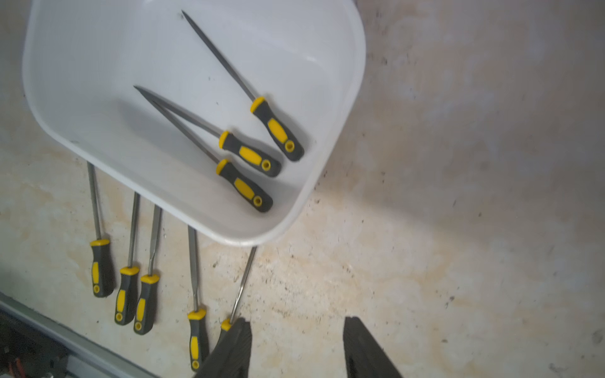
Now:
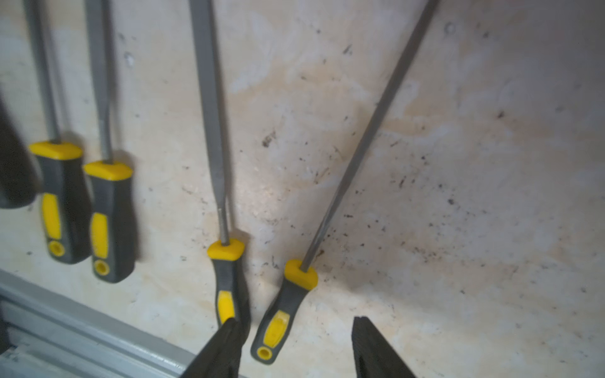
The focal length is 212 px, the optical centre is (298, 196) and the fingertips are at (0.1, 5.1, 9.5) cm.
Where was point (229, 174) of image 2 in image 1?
[199, 278]
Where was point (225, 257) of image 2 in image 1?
[195, 318]
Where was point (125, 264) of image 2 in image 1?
[148, 325]
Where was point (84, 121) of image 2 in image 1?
[143, 257]
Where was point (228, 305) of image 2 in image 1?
[196, 346]
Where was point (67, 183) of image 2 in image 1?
[130, 285]
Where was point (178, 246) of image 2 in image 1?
[175, 314]
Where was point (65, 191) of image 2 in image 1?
[129, 289]
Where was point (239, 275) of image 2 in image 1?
[202, 327]
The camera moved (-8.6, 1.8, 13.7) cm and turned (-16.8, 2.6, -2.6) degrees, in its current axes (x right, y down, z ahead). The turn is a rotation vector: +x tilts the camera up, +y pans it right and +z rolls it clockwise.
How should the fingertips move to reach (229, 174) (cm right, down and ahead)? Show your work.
In image 1: (199, 278)
Lens distortion: small
With the camera's turn undone = (199, 278) rotated by (16.8, -2.6, 2.6) degrees = (192, 209)
Parallax in x = 192 - 229 = -37 px
Pixels from centre = 192 - 298 = -106 px
Depth = (focal length * move right - pixels from centre * move ahead) / parallax = (212 * (-8.6) - (-106) * 13.7) / (-37) = (-1823.2 - (-1452.2)) / (-37) = -371 / (-37) = 10.0 cm
Right of the camera = (x - centre x) * depth / focal length = (229 - 298) * 10.0 / 212 = -3.3 cm
Down from the camera = (y - centre y) * depth / focal length = (174 - 196) * 10.0 / 212 = -1.0 cm
From the fingertips = (right, down, depth) - fingertips = (-3.3, -1.0, 10.0) - (0.1, 5.1, 9.5) = (-3.4, -6.1, 0.5) cm
Would closing now pinch that exact spot? no
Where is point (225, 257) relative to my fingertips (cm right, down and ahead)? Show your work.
In image 1: (195, 318)
Lens distortion: small
With the camera's turn undone = (195, 318) rotated by (16.8, -2.6, 2.6) degrees = (191, 243)
Parallax in x = 191 - 225 = -34 px
Pixels from centre = 191 - 298 = -107 px
Depth = (focal length * move right - pixels from centre * move ahead) / parallax = (212 * (-8.6) - (-107) * 13.7) / (-34) = (-1823.2 - (-1465.9)) / (-34) = -357.3 / (-34) = 10.5 cm
Right of the camera: about -3.7 cm
Down from the camera: about 2.8 cm
From the fingertips = (right, down, depth) - fingertips = (-3.7, 2.8, 10.5) - (0.1, 5.1, 9.5) = (-3.8, -2.3, 1.0) cm
Would closing now pinch that exact spot? no
